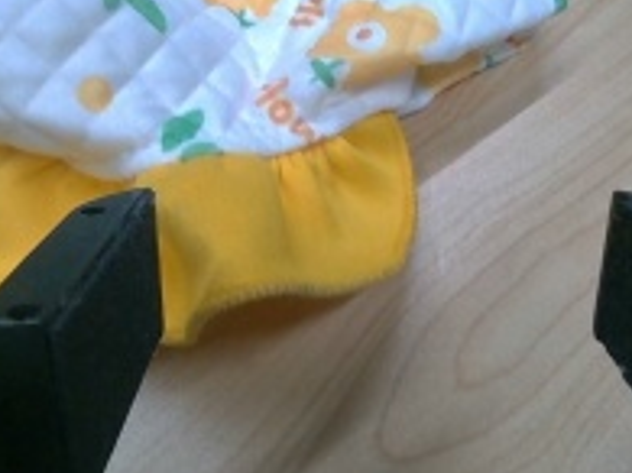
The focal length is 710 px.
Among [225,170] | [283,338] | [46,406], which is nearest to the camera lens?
[46,406]

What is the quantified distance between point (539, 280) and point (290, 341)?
0.184 feet

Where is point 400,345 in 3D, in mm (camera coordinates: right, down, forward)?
(17, 22, 148)

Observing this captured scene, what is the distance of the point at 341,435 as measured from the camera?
13.9 cm

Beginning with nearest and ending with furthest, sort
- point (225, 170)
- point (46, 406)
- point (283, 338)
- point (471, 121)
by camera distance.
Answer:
point (46, 406), point (225, 170), point (283, 338), point (471, 121)

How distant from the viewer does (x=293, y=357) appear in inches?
5.75

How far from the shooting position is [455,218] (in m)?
0.161

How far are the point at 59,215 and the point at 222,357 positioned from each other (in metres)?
0.044

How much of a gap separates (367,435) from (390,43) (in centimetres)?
8.0

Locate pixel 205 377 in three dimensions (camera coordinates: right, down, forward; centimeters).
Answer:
(-2.2, 2.8, 14.4)

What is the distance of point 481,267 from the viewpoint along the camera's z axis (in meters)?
0.156

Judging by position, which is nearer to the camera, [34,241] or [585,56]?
[34,241]

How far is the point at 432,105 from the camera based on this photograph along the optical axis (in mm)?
176

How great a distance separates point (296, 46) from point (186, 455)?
0.292 ft

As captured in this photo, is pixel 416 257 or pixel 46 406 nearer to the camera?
pixel 46 406

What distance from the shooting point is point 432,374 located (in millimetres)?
145

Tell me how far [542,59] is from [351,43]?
64 millimetres

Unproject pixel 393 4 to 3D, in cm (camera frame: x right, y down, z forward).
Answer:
(1.7, -5.1, 15.2)

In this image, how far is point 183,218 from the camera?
0.396 ft

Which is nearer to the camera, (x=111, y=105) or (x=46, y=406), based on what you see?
(x=46, y=406)

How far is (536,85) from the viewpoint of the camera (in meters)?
0.179

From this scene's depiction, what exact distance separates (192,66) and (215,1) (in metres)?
0.032

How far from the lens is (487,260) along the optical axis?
0.514 feet
